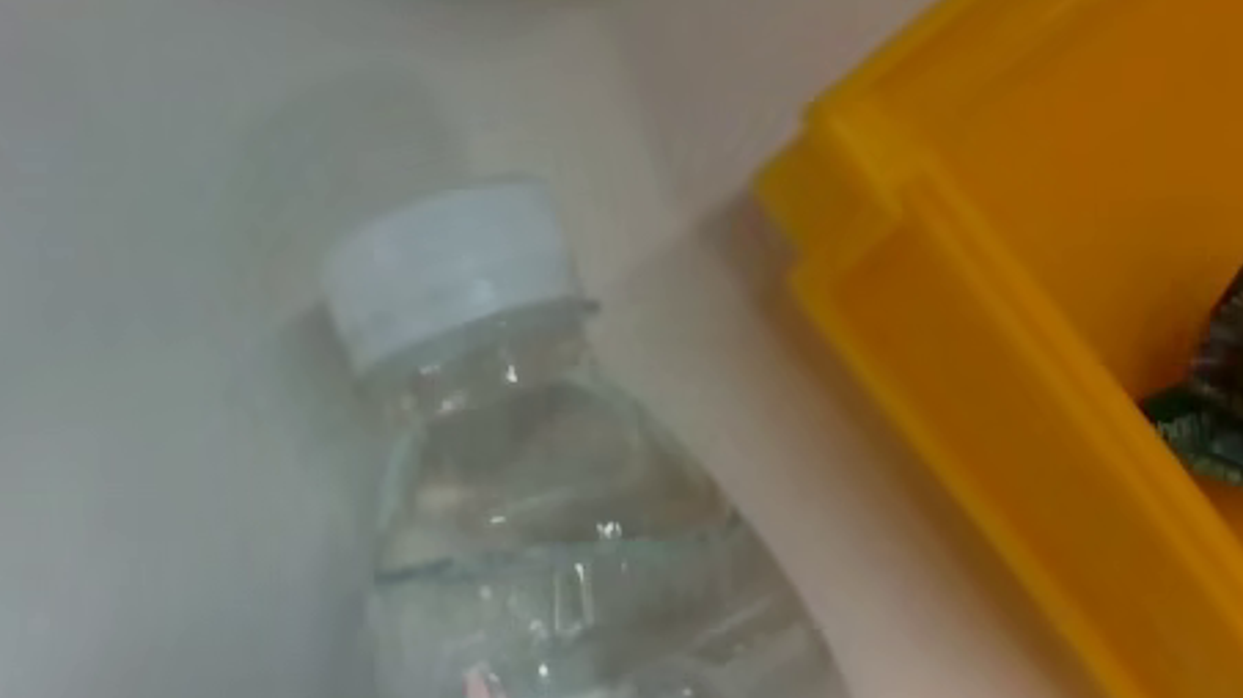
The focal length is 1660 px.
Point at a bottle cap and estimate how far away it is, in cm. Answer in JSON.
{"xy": [479, 251], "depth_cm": 20.0}
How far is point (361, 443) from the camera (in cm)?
23.9
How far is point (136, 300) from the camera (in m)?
0.237
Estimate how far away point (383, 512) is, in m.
0.224
